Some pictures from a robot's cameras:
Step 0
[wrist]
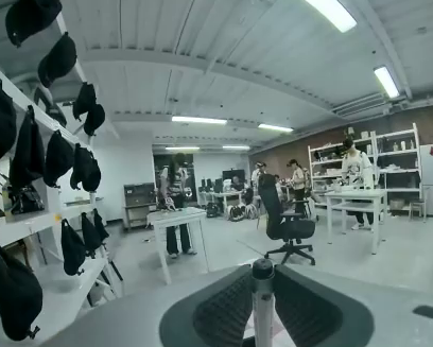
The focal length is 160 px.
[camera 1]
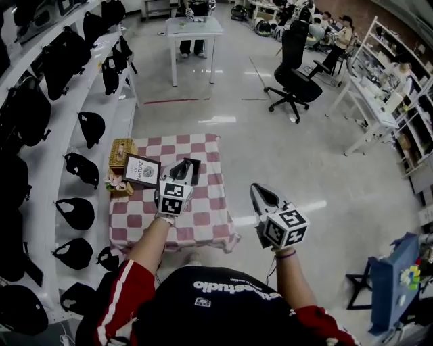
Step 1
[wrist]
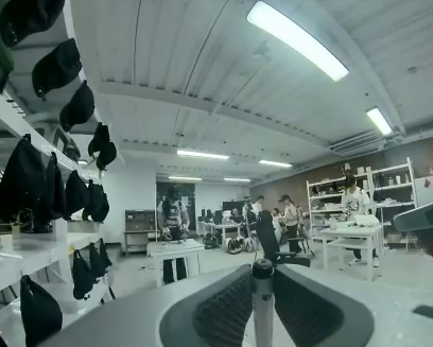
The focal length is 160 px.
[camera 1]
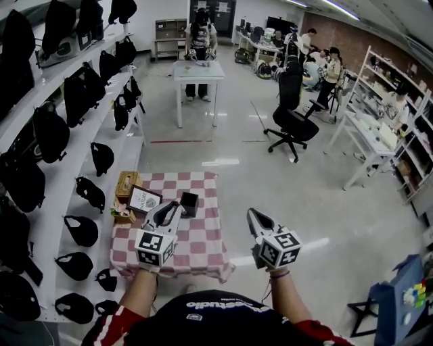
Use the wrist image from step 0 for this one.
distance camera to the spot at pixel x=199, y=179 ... 5.4 metres.
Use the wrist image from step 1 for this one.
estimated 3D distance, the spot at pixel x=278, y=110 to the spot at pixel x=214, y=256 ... 3.7 metres.
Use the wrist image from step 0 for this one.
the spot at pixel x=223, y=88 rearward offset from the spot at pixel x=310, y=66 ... 0.9 metres.
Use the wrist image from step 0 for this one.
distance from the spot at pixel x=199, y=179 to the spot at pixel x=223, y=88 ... 3.1 metres.
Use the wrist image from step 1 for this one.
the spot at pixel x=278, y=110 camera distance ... 2.6 metres.
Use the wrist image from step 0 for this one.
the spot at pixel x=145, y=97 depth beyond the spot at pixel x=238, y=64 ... 0.8 metres.
